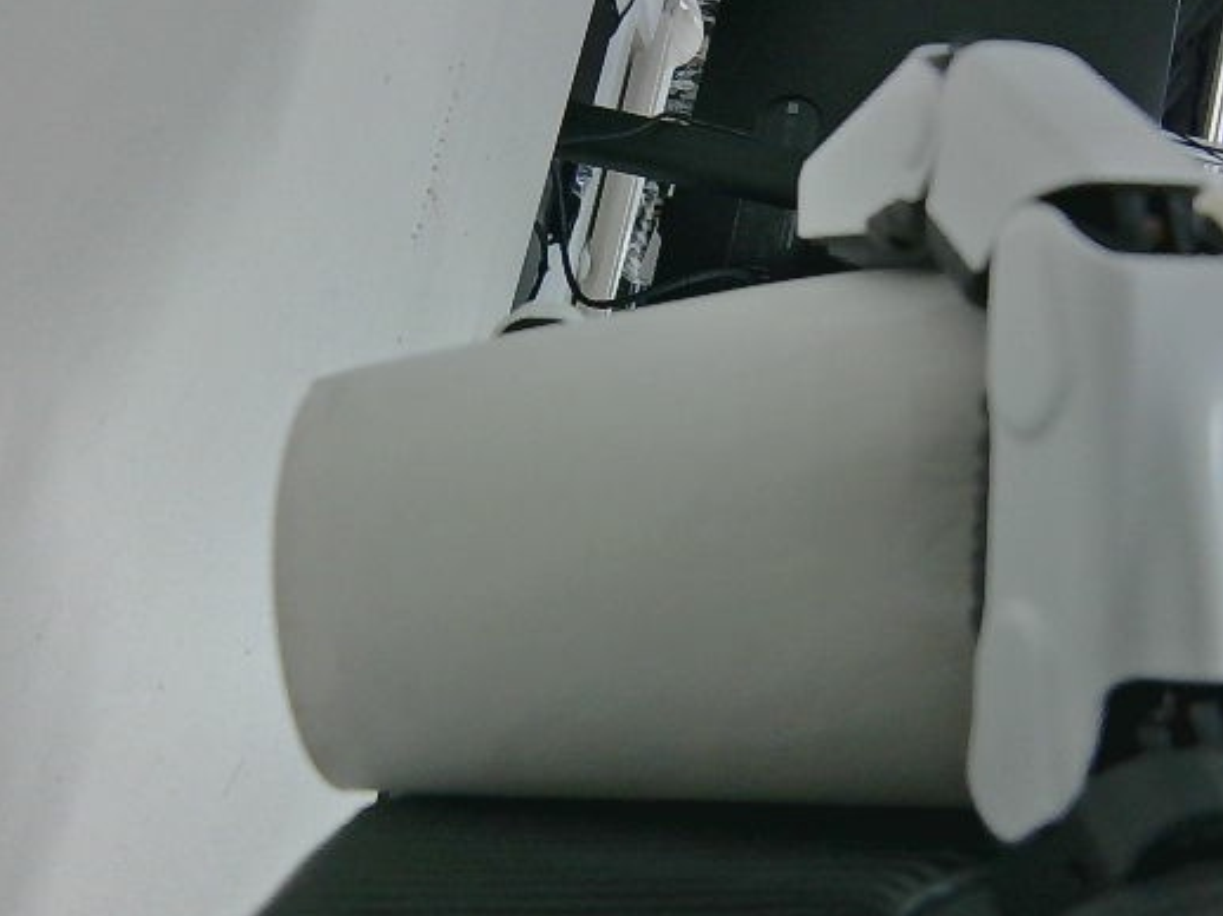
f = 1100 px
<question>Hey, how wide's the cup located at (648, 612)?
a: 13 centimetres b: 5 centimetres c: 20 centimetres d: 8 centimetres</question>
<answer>b</answer>
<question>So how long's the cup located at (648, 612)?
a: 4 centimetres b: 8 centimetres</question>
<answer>b</answer>
